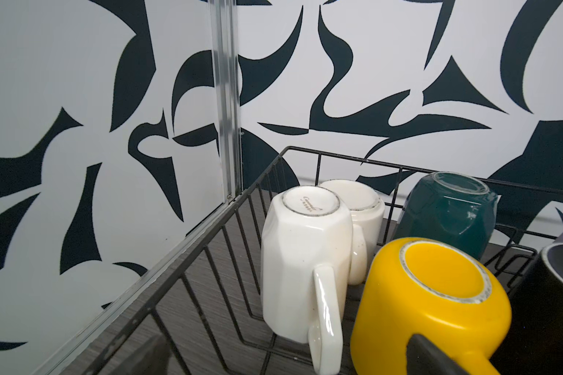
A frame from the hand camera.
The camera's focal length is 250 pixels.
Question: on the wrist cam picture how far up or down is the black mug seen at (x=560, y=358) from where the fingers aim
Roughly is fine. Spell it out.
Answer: down by five centimetres

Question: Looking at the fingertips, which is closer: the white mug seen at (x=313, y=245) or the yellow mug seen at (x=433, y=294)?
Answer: the white mug

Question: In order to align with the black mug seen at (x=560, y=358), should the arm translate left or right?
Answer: right

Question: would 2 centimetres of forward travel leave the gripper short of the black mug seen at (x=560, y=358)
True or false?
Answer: true

